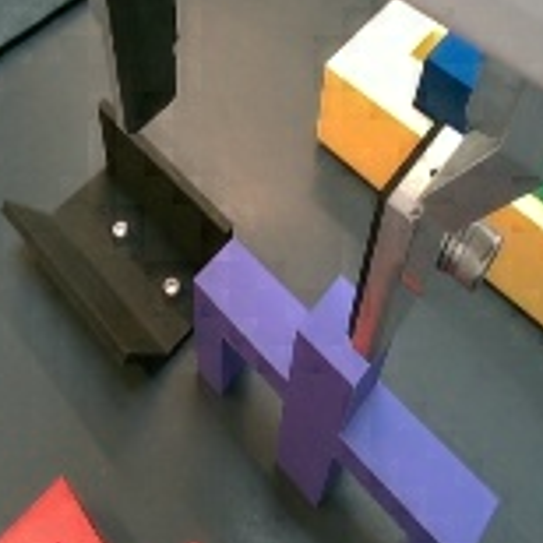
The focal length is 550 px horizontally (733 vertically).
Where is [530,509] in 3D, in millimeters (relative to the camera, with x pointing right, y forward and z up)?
(140, 307, -98)

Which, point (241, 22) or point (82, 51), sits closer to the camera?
point (82, 51)

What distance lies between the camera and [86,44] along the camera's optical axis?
0.461m

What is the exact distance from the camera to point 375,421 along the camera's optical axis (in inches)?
9.79

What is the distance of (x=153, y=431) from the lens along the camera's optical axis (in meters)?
0.307

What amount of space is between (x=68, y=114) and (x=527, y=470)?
363 mm

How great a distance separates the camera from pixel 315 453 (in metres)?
0.266

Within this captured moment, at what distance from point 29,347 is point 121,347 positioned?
7.7 centimetres

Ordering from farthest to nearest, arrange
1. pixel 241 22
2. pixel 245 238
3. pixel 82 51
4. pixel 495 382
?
pixel 241 22
pixel 82 51
pixel 245 238
pixel 495 382

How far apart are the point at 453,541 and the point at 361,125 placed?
0.745 ft

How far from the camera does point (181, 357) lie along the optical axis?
1.087 ft

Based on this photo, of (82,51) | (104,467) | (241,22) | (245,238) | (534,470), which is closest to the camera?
(104,467)

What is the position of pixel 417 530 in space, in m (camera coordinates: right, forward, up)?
(0.061, 0.233, -0.082)

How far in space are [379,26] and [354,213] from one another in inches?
4.02

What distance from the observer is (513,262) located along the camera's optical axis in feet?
1.160

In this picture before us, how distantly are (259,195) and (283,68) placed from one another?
0.359 ft

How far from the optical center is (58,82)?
0.436 m

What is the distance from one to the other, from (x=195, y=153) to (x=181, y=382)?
145 millimetres

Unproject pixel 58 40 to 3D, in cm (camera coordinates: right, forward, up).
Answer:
(-18.1, 46.0, 14.7)

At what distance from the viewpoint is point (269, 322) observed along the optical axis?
269 millimetres

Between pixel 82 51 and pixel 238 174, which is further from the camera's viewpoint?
pixel 82 51

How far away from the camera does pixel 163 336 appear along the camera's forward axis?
0.329m
